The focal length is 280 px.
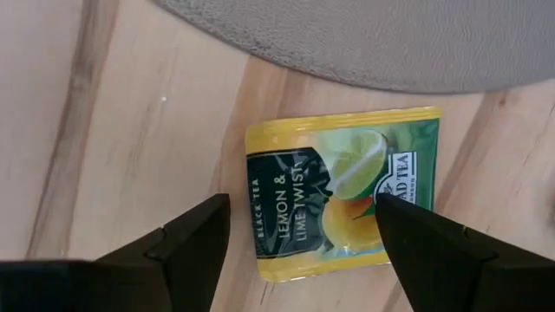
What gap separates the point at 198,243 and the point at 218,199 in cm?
2.4

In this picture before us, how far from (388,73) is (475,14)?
0.036 meters

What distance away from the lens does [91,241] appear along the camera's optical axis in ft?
0.320

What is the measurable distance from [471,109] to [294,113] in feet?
0.223

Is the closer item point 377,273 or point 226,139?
point 226,139

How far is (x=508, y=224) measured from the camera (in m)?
0.121

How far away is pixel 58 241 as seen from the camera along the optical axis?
0.096 meters

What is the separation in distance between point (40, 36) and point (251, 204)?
81mm

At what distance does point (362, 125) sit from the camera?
98 millimetres

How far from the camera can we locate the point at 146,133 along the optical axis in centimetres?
9.1

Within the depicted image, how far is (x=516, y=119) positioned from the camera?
4.29 inches

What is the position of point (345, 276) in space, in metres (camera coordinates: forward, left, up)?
(0.116, -0.027, -0.049)

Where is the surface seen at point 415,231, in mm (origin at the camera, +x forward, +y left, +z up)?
(80, -39, -21)

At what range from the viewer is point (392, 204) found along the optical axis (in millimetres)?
93

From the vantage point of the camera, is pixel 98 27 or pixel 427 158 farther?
pixel 427 158

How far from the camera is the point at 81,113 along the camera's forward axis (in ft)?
0.286

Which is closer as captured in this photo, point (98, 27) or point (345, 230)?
point (98, 27)

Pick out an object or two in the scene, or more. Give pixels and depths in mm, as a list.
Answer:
- yellow-green tea packet (337, 191): 101 mm
